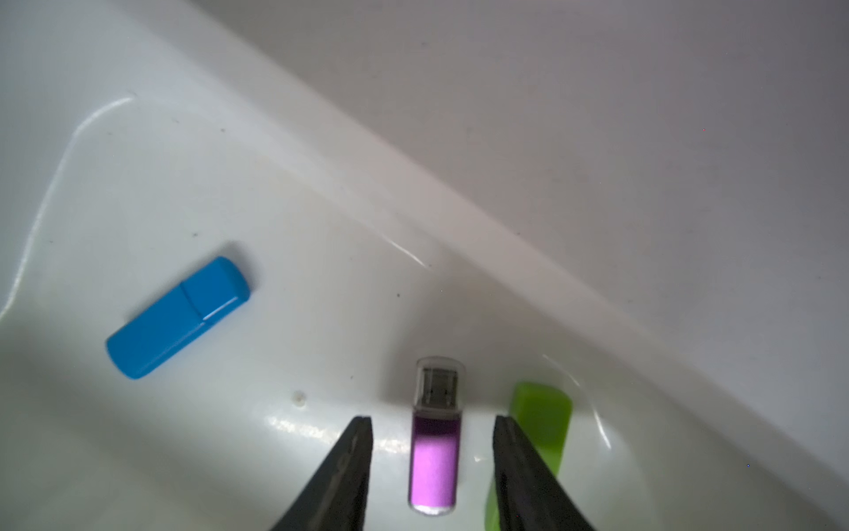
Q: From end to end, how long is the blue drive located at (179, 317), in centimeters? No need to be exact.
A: about 5 cm
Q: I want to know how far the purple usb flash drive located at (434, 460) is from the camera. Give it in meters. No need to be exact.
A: about 0.10 m
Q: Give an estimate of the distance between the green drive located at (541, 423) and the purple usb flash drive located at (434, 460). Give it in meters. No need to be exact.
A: about 0.04 m
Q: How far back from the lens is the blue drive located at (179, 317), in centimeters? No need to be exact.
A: about 10 cm
